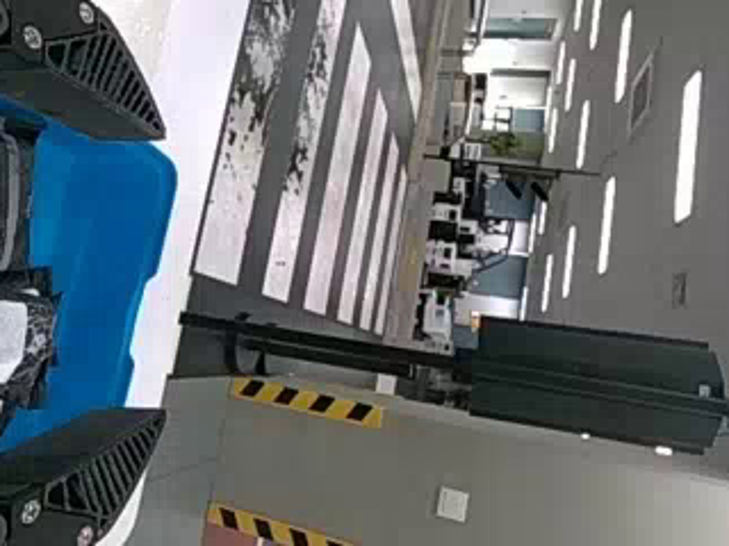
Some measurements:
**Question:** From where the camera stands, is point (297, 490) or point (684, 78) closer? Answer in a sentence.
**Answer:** Weighing point (297, 490) against point (684, 78) for camera distance, the nearer is point (297, 490).

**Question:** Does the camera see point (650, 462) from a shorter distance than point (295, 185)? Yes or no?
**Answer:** yes

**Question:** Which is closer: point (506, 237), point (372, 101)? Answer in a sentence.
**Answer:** The nearer to the camera, of point (506, 237) and point (372, 101), is point (372, 101).

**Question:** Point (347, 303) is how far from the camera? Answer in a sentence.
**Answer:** Point (347, 303) has a depth from the camera of 4.60m.

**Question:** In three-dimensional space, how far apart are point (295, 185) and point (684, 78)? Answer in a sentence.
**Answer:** The distance separating point (295, 185) and point (684, 78) is roughly 3.89m.

